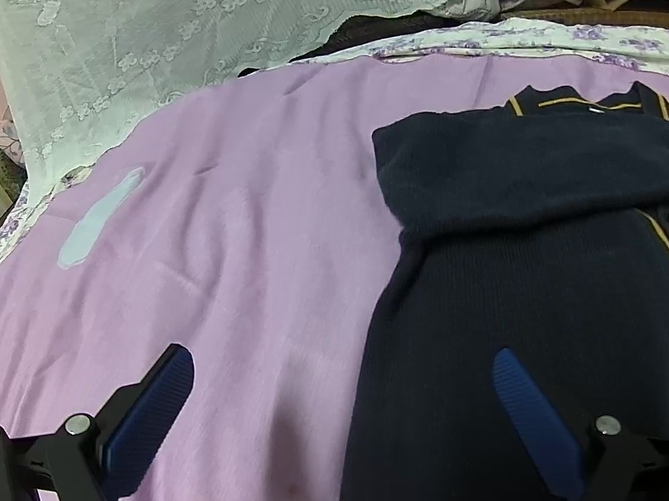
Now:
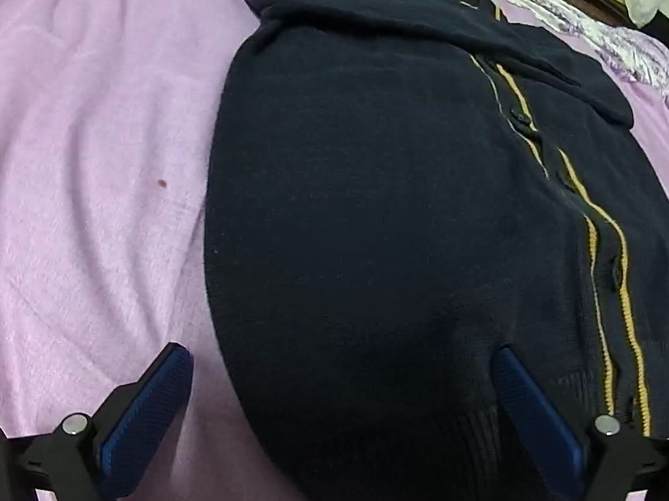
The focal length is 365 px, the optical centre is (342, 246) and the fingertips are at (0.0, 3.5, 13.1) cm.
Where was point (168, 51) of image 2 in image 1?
[302, 310]
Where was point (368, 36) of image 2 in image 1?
[525, 235]
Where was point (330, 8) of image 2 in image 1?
[474, 215]
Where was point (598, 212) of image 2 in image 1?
out of view
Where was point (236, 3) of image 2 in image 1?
[375, 208]
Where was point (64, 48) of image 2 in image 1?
[200, 295]
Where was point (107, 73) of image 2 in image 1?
[243, 343]
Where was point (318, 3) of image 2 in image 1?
[462, 203]
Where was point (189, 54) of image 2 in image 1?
[324, 314]
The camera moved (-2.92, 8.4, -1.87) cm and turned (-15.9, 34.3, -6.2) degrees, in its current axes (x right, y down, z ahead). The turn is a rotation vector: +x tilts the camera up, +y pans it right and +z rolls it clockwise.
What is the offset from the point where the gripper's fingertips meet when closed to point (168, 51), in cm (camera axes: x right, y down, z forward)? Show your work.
Match in image 1: (302, 310)
Lens distortion: too large to triangulate
Depth ≈ 16.5 cm
Right of the camera ≈ -9.7 cm
Down from the camera ≈ -10.9 cm
From the fingertips = (right, down, depth) - fingertips = (-9.7, -10.9, 16.5) - (0.0, 3.5, 13.1) = (-9.7, -14.4, 3.4) cm
Between the fingers? no
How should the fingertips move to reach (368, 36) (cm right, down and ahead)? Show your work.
Match in image 1: (525, 235)
Lens distortion: too large to triangulate
Depth ≈ 20.2 cm
Right of the camera ≈ 1.6 cm
Down from the camera ≈ -13.3 cm
From the fingertips = (right, down, depth) - fingertips = (1.6, -13.3, 20.2) - (0.0, 3.5, 13.1) = (1.6, -16.8, 7.1) cm
Between the fingers? no
